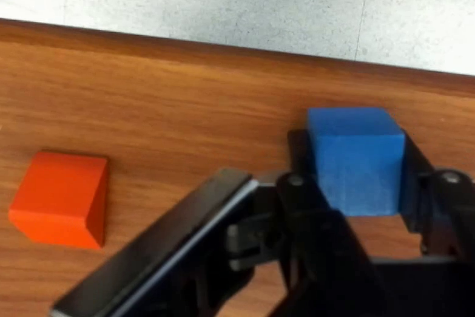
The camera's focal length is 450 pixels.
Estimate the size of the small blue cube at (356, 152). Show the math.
True size: about 3.8 cm
Edge pixels: (356, 107), (356, 215)
Apparent size = 215 - 107 = 108 px
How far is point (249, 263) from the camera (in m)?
0.121
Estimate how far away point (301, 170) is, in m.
0.132
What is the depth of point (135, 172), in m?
0.178
